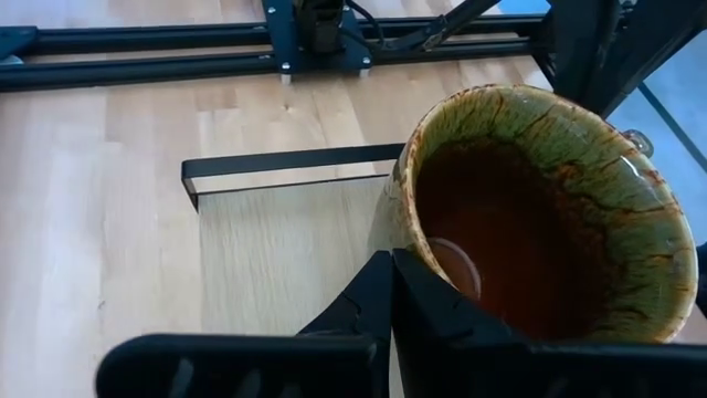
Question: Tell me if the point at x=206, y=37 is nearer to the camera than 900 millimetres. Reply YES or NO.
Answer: YES.

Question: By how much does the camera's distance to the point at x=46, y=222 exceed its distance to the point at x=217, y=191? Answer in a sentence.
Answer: Relative to the point at x=217, y=191, the point at x=46, y=222 is further back by 116 millimetres.

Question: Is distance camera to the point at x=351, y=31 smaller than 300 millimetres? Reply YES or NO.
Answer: NO.

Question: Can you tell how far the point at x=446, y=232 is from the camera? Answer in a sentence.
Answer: In this image, the depth of the point at x=446, y=232 is roughly 203 millimetres.

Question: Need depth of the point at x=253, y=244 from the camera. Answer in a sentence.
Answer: From the viewpoint of this photo, the point at x=253, y=244 is 207 millimetres away.

